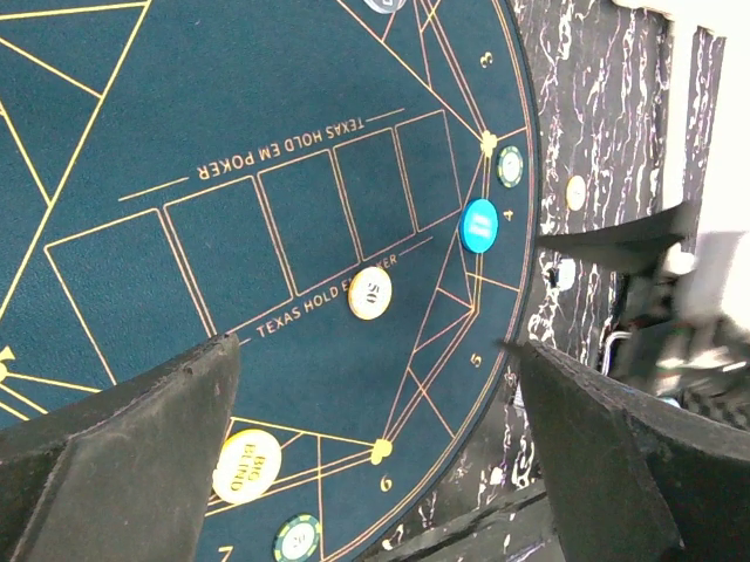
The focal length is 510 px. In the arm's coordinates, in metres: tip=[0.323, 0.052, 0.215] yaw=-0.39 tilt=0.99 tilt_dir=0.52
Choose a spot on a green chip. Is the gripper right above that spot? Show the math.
Green chip: pixel (299, 537)
Going straight down, the gripper lands at: (150, 278)
Error right in the image ≈ 0.095 m
Error up in the image ≈ -0.210 m
Image right, in the arm's axes = (cos(yaw), sin(yaw)) = (cos(-0.39), sin(-0.39)) = (0.925, -0.380)
Image up, in the arm's axes = (-sin(yaw), cos(yaw)) = (0.380, 0.925)
Move = error right · image right + error up · image up = 0.095 · (0.925, -0.380) + (-0.210) · (0.380, 0.925) = (0.008, -0.230) m
Target = tip + move = (0.323, 0.052) + (0.008, -0.230) = (0.331, -0.178) m
Length of the move = √(0.008² + (-0.230)²) = 0.230 m
Lined up (within 0.02 m)? 0.230 ≥ 0.02, so no
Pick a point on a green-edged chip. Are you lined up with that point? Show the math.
Green-edged chip: pixel (509, 158)
Going straight down, the gripper lands at: (150, 278)
Error right in the image ≈ 0.342 m
Error up in the image ≈ 0.088 m
Image right, in the arm's axes = (cos(yaw), sin(yaw)) = (cos(-0.39), sin(-0.39)) = (0.925, -0.380)
Image up, in the arm's axes = (-sin(yaw), cos(yaw)) = (0.380, 0.925)
Move = error right · image right + error up · image up = 0.342 · (0.925, -0.380) + 0.088 · (0.380, 0.925) = (0.350, -0.049) m
Target = tip + move = (0.323, 0.052) + (0.350, -0.049) = (0.673, 0.003) m
Length of the move = √(0.350² + (-0.049)²) = 0.353 m
Lined up (within 0.02 m)? 0.353 ≥ 0.02, so no
